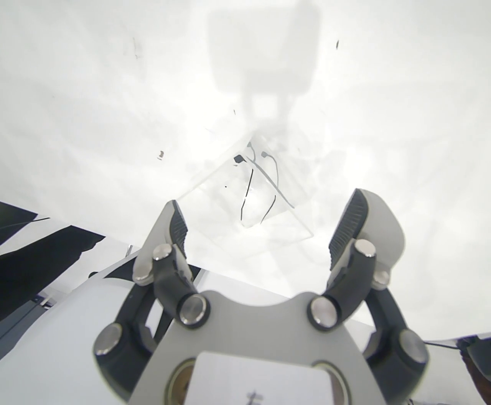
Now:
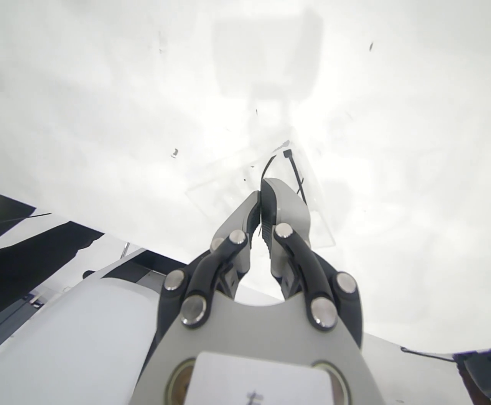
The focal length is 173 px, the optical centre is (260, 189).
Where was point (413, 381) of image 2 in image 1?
hidden
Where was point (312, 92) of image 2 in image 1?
[286, 92]
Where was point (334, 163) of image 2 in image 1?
[314, 159]
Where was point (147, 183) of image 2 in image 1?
[138, 186]
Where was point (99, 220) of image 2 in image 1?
[98, 223]
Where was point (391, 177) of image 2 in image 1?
[369, 171]
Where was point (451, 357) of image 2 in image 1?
[454, 344]
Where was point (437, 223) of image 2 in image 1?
[418, 213]
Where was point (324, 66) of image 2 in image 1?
[295, 67]
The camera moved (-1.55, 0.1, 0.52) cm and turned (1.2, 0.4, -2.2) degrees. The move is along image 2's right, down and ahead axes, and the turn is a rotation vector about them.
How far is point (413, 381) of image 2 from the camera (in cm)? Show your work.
In image 1: hidden, so can't triangulate
Estimated depth ~ 208.0 cm
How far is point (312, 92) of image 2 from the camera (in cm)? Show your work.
In image 1: (286, 92)
Lens distortion: small
Without the rotation = (286, 92) rotated by (-1.2, -0.4, 2.2) degrees = (288, 98)
Shift in x = 288 - 312 = -24 px
Pixels from centre = 288 - 260 = 28 px
Depth = (focal length * move right - pixels from centre * move ahead) / shift = (173 * (-1.55) - 28 * 0.52) / (-24) = (-268.15 - 14.56) / (-24) = -282.71 / (-24) = 11.8 cm
